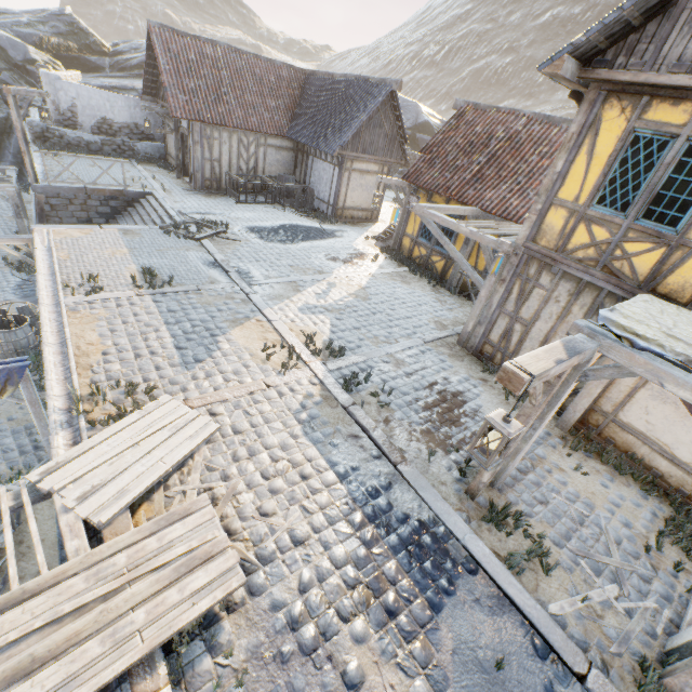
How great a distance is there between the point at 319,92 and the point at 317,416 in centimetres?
1822

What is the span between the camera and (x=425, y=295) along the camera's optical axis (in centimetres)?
1195

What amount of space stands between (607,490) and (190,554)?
688cm

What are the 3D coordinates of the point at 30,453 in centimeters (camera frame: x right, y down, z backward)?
(-728, 248, -799)

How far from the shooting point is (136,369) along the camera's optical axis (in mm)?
6316

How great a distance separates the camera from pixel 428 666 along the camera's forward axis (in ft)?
12.0

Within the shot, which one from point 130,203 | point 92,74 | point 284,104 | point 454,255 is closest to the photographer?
point 454,255

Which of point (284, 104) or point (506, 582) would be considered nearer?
point (506, 582)

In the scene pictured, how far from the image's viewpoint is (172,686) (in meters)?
3.13

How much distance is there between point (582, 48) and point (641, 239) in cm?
329

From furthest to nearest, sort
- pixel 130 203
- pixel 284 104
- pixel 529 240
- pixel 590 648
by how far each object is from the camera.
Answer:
pixel 284 104, pixel 130 203, pixel 529 240, pixel 590 648

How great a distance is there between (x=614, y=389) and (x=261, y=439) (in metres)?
6.82

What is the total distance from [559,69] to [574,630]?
8283mm

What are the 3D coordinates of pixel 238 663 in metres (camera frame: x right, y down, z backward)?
(-1.05, 3.10, -3.38)

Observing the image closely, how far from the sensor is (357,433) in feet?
20.2

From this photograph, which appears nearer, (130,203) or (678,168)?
(678,168)

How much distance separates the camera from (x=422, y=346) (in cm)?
908

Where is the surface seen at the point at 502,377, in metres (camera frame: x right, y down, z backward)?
(1.45, 0.30, -3.22)

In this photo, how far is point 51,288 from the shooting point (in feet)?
25.6

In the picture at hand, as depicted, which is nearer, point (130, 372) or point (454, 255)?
point (130, 372)

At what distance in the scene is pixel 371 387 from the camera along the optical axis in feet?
23.8

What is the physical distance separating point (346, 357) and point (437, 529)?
13.2 feet

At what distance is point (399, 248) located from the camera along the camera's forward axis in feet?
47.9
